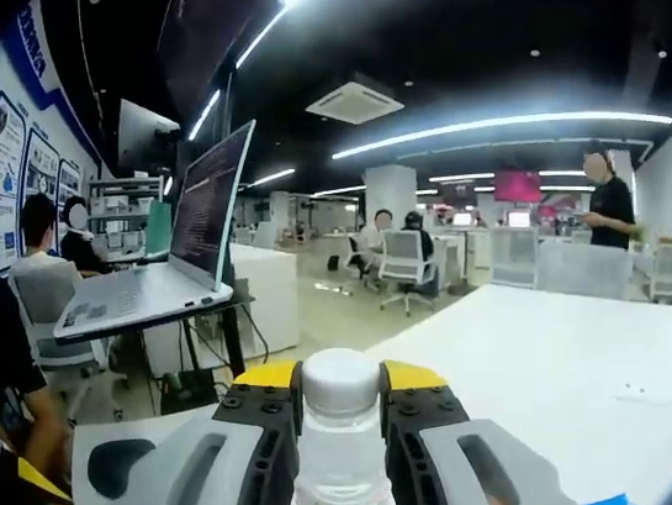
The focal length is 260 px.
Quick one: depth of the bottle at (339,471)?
19.1 centimetres.

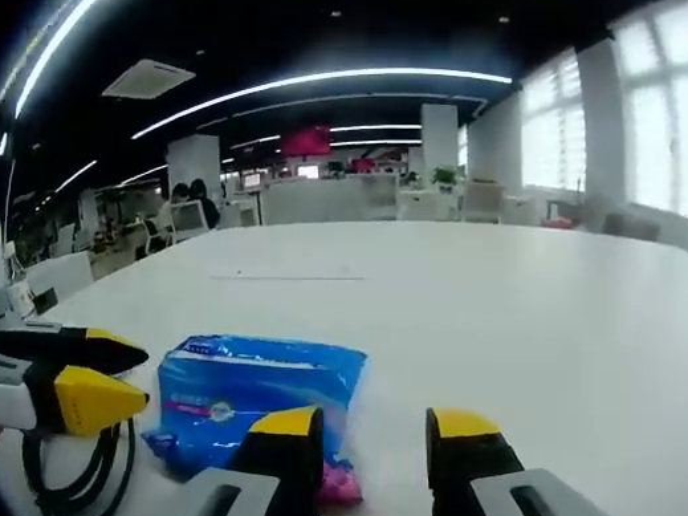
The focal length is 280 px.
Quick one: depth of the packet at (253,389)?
14.3 centimetres.

